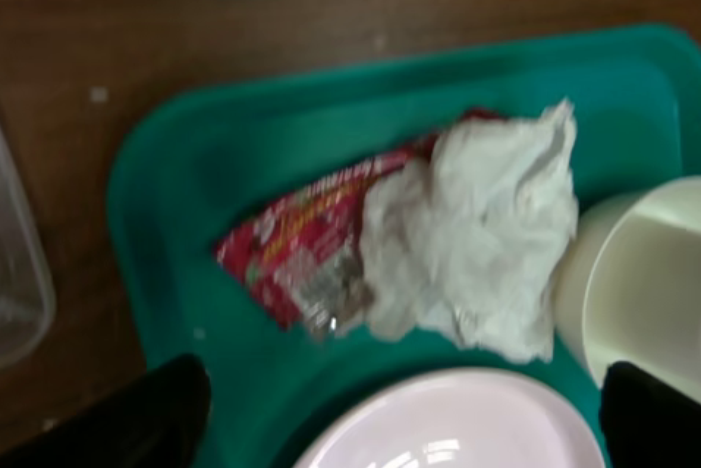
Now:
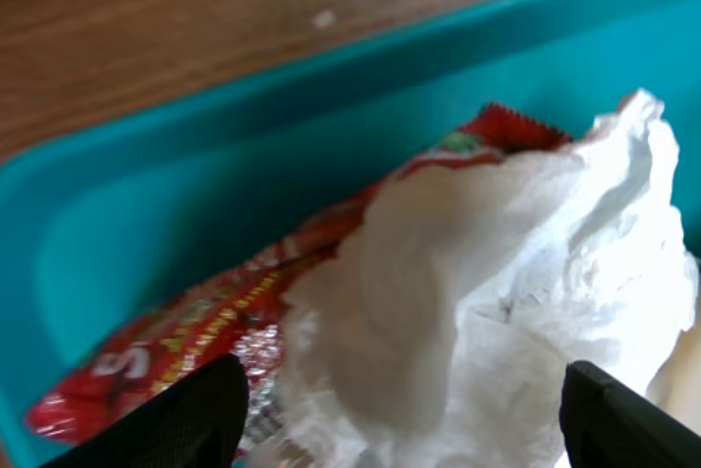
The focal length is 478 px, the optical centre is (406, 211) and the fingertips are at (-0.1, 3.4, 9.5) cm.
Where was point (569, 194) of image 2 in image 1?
[527, 148]
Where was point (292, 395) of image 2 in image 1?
[370, 249]
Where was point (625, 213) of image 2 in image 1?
[549, 166]
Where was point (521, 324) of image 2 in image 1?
[490, 227]
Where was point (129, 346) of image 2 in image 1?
[264, 212]
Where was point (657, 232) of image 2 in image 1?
[562, 181]
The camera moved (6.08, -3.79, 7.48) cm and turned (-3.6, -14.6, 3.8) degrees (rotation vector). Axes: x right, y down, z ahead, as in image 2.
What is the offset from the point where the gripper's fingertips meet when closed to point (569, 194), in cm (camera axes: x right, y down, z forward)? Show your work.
In image 1: (527, 148)
Lens distortion: small
Without the rotation = (527, 148) rotated by (3.6, 14.6, -3.8) degrees = (665, 95)
Shift in y = 95 − 194 = -99 px
Pixels from centre = 95 − 211 = -116 px
Depth = (focal length × move down − pixels from centre × move ahead) / shift = (478 × (-3.79) − (-116) × 7.48) / (-99) = (-1811.62 − (-867.68)) / (-99) = -943.94 / (-99) = 9.5 cm
Right of the camera = (x − centre x) × depth / focal length = (569 − 406) × 9.5 / 478 = 3.2 cm
Down from the camera = (y − centre y) × depth / focal length = (194 − 211) × 9.5 / 478 = -0.3 cm
Offset = (right, down, depth) − fingertips = (3.2, -0.3, 9.5) − (-0.1, 3.4, 9.5) = (3.3, -3.7, 0.0) cm
If I closed now, would that point be between the fingertips? no
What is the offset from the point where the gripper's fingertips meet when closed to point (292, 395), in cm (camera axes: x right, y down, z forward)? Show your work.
In image 1: (370, 249)
Lens distortion: small
Without the rotation = (370, 249) rotated by (3.6, 14.6, -3.8) degrees = (494, 217)
Shift in x = 494 − 292 = 202 px
Pixels from centre = 494 − 406 = 88 px
Depth = (focal length × move right − pixels from centre × move ahead) / shift = (478 × 6.08 − 88 × 7.48) / 202 = (2906.24 − 658.24) / 202 = 2248 / 202 = 11.1 cm
Right of the camera = (x − centre x) × depth / focal length = (292 − 406) × 11.1 / 478 = -2.6 cm
Down from the camera = (y − centre y) × depth / focal length = (395 − 211) × 11.1 / 478 = 4.3 cm
Offset = (right, down, depth) − fingertips = (-2.6, 4.3, 11.1) − (-0.1, 3.4, 9.5) = (-2.5, 0.9, 1.6) cm
If I closed now, would that point be between the fingertips? maybe
